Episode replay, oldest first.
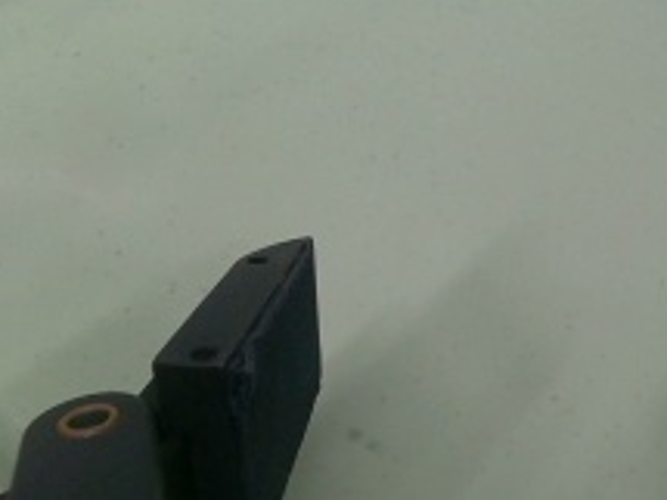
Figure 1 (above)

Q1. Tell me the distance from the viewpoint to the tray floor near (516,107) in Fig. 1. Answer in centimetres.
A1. 16.7 cm

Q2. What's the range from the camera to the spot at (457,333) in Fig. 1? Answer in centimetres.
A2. 13.4 cm

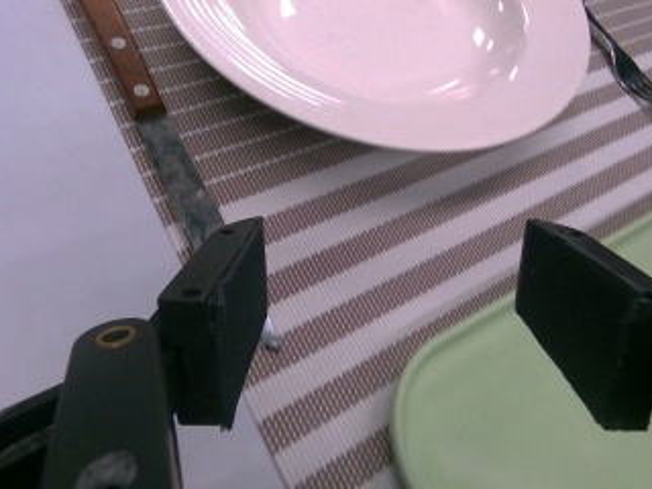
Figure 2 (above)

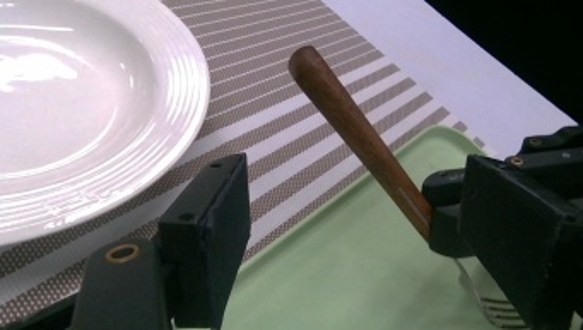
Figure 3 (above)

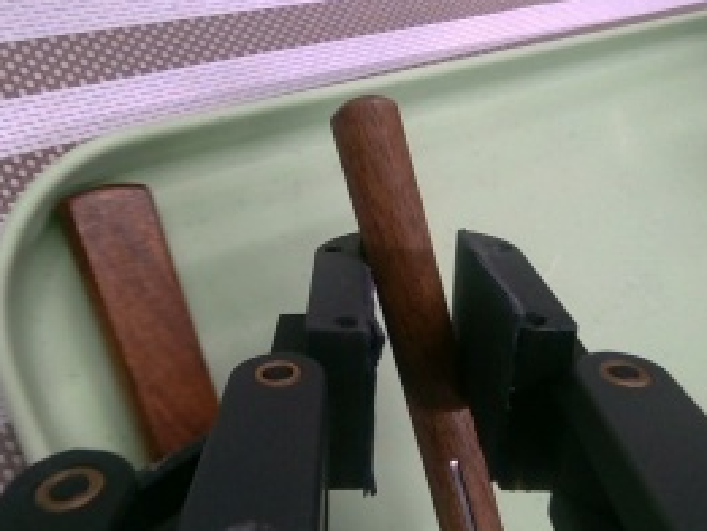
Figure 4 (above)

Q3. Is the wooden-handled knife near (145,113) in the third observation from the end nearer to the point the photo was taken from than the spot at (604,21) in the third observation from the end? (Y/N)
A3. Y

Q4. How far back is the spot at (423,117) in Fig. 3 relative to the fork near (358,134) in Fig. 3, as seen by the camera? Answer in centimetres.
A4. 22.6 cm

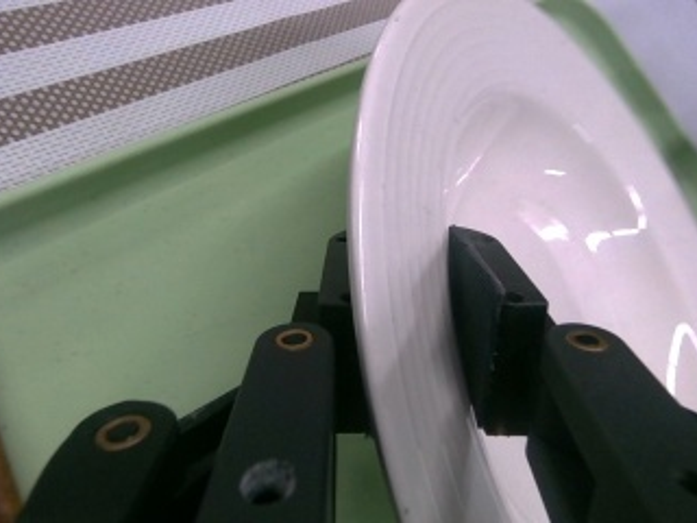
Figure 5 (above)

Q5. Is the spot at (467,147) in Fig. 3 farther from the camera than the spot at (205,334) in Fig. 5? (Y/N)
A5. Y

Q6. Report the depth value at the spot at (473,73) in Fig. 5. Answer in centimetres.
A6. 13.7 cm

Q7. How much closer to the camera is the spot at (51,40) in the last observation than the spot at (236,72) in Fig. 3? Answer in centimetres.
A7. 17.6 cm

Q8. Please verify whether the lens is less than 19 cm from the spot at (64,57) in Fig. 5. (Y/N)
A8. Y

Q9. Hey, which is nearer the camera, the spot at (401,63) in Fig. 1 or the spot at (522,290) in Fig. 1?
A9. the spot at (522,290) in Fig. 1

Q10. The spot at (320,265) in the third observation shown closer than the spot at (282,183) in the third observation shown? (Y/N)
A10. Y

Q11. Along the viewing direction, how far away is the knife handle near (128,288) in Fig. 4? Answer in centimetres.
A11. 10.3 cm

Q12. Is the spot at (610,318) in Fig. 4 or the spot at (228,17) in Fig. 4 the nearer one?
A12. the spot at (228,17) in Fig. 4

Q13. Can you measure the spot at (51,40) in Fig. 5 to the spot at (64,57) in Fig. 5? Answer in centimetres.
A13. 0.6 cm

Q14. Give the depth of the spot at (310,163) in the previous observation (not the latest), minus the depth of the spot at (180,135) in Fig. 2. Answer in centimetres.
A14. -5.0 cm

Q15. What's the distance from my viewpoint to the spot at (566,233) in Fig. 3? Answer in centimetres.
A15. 6.3 cm

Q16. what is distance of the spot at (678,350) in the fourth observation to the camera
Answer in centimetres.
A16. 19.9 cm

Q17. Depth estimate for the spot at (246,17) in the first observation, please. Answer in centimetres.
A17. 16.9 cm

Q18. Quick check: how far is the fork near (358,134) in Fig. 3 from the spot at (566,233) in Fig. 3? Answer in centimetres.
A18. 6.7 cm

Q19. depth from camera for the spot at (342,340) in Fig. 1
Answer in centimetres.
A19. 13.2 cm

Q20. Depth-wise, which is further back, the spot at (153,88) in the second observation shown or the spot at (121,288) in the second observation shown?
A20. the spot at (153,88) in the second observation shown

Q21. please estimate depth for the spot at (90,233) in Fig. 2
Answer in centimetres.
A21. 16.7 cm

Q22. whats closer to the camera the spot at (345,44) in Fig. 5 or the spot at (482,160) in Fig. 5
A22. the spot at (482,160) in Fig. 5

